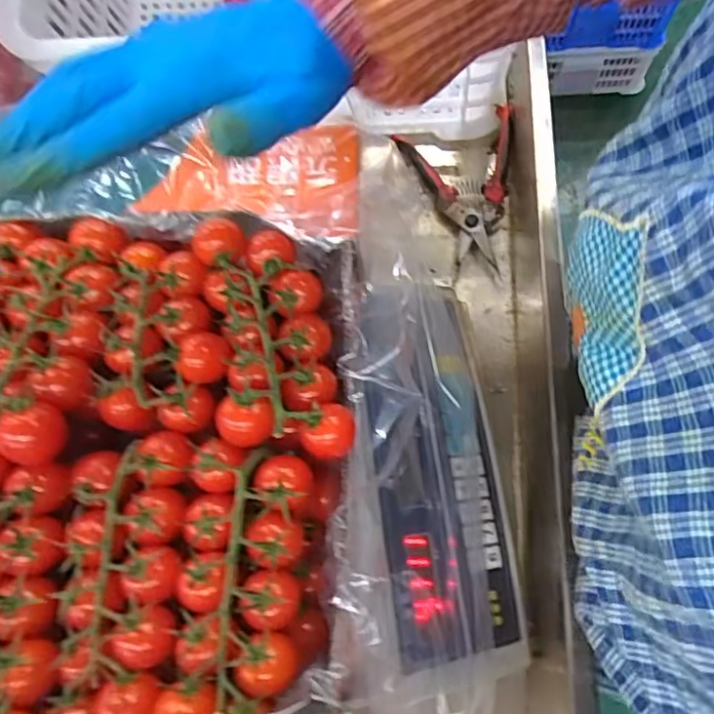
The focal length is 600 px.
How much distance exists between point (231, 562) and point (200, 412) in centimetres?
7.8

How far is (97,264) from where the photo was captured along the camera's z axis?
35.6 centimetres

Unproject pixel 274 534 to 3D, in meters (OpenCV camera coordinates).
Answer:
(-0.036, 0.082, 0.303)

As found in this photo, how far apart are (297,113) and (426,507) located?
281mm

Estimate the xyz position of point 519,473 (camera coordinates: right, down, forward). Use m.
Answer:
(0.135, 0.094, 0.485)

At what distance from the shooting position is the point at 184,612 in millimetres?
301

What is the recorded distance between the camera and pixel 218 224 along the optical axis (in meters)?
0.346

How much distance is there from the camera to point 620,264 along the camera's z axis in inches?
7.21

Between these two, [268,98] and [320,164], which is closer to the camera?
[268,98]

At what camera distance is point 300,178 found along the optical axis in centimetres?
35.6

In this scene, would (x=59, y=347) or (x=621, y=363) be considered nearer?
(x=621, y=363)

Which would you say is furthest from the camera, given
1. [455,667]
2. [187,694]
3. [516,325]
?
[516,325]

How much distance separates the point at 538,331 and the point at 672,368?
1.201 ft

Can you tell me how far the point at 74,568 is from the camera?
0.315 m

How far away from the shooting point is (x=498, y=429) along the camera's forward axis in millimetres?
502

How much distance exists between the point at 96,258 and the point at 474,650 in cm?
33.4

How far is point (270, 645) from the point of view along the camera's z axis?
0.959ft

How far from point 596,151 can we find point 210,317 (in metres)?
1.477

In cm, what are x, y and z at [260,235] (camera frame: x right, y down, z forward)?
(-5.2, -7.0, 34.7)

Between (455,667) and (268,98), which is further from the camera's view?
(455,667)

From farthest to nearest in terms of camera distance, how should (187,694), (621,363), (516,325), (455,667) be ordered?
(516,325), (455,667), (187,694), (621,363)

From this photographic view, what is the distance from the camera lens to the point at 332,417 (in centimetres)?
31.5

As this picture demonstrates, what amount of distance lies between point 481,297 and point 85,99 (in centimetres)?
38.0
